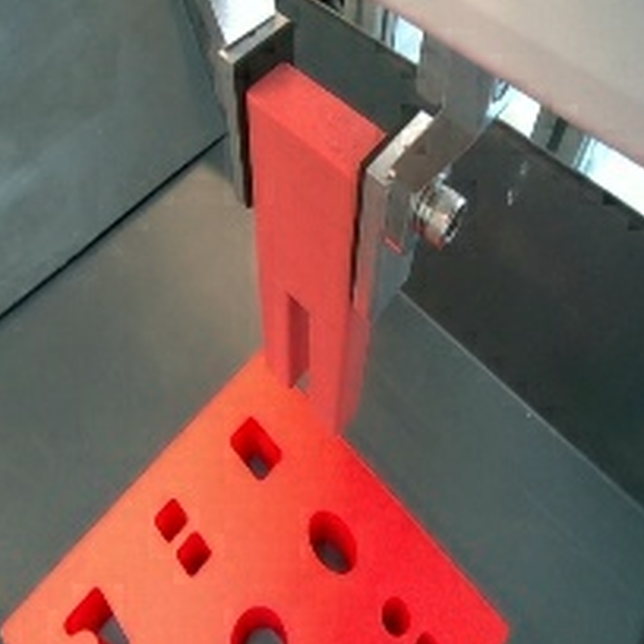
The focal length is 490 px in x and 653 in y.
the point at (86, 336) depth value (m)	0.45
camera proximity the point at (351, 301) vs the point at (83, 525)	point at (351, 301)
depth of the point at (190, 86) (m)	0.56
